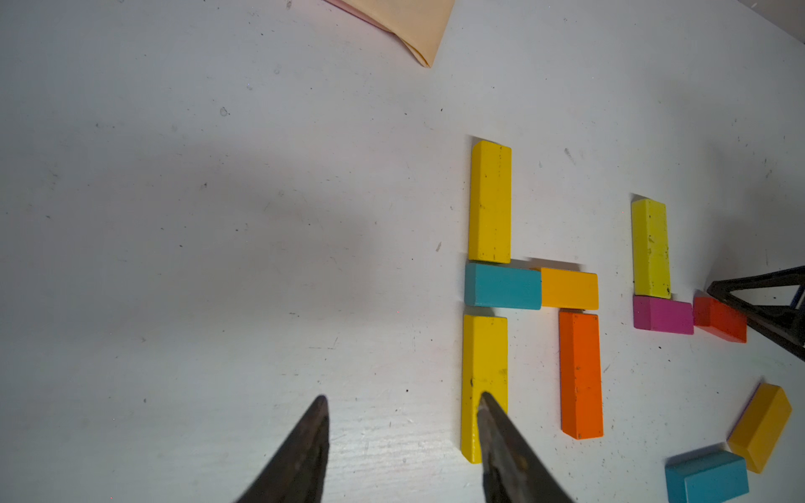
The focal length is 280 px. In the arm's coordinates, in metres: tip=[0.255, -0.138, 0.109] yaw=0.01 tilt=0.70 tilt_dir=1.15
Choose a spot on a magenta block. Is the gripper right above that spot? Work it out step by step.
Magenta block: at (660, 315)
Where the gripper would land: (351, 352)
Gap right in the picture ≈ 0.282 m
Gap up in the picture ≈ 0.015 m
Picture right, in the arm's axes = (cos(yaw), sin(yaw)) = (cos(0.01), sin(0.01)) = (1.000, 0.010)
Picture up, in the arm's axes = (-sin(yaw), cos(yaw)) = (-0.010, 1.000)
Move = gap right · picture right + gap up · picture up = 0.282 · (1.000, 0.010) + 0.015 · (-0.010, 1.000) = (0.282, 0.018) m
Target = tip + move = (0.255, -0.138) + (0.282, 0.018) = (0.537, -0.120) m
Distance to move = √(0.282² + 0.018²) = 0.283 m
Lined up (within 0.02 m)? 0.283 ≥ 0.02, so no
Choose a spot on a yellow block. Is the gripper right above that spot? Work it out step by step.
Yellow block: at (484, 372)
Where the gripper would land: (351, 352)
Gap right in the picture ≈ 0.092 m
Gap up in the picture ≈ -0.016 m
Picture right, in the arm's axes = (cos(yaw), sin(yaw)) = (cos(0.01), sin(0.01)) = (1.000, 0.010)
Picture up, in the arm's axes = (-sin(yaw), cos(yaw)) = (-0.010, 1.000)
Move = gap right · picture right + gap up · picture up = 0.092 · (1.000, 0.010) + (-0.016) · (-0.010, 1.000) = (0.092, -0.015) m
Target = tip + move = (0.255, -0.138) + (0.092, -0.015) = (0.347, -0.153) m
Distance to move = √(0.092² + (-0.015)²) = 0.093 m
Lined up (within 0.02 m)? 0.093 ≥ 0.02, so no
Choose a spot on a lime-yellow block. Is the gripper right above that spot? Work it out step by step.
Lime-yellow block: at (650, 222)
Where the gripper would land: (351, 352)
Gap right in the picture ≈ 0.286 m
Gap up in the picture ≈ 0.098 m
Picture right, in the arm's axes = (cos(yaw), sin(yaw)) = (cos(0.01), sin(0.01)) = (1.000, 0.010)
Picture up, in the arm's axes = (-sin(yaw), cos(yaw)) = (-0.010, 1.000)
Move = gap right · picture right + gap up · picture up = 0.286 · (1.000, 0.010) + 0.098 · (-0.010, 1.000) = (0.285, 0.101) m
Target = tip + move = (0.255, -0.138) + (0.285, 0.101) = (0.540, -0.037) m
Distance to move = √(0.285² + 0.101²) = 0.302 m
Lined up (within 0.02 m)? 0.302 ≥ 0.02, so no
